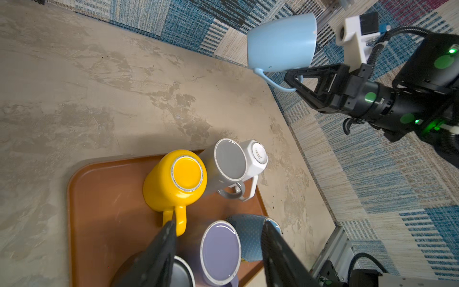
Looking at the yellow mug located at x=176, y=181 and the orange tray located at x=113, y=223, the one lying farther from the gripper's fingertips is the orange tray.
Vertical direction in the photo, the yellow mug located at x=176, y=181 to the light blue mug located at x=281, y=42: up.
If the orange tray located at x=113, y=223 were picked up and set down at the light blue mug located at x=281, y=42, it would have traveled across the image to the right.
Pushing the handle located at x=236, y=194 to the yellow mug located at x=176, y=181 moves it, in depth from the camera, closer
